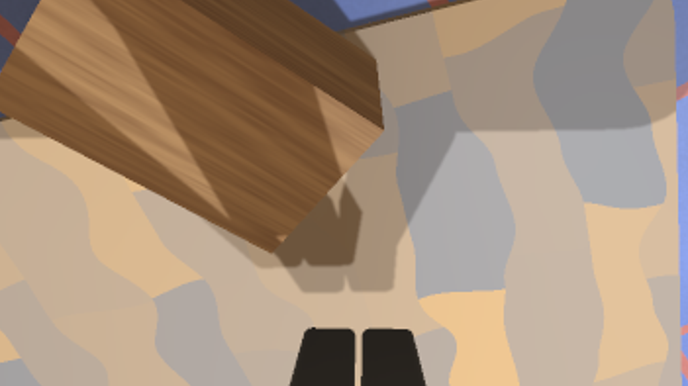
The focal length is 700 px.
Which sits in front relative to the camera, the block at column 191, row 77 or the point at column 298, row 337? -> the block at column 191, row 77
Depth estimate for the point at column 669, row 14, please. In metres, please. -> 0.107 metres
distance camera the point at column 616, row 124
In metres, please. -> 0.120 metres
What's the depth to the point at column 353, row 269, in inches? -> 5.5 inches
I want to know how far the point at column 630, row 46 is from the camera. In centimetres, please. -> 11.1 centimetres
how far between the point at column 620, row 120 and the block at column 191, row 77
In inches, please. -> 2.9 inches
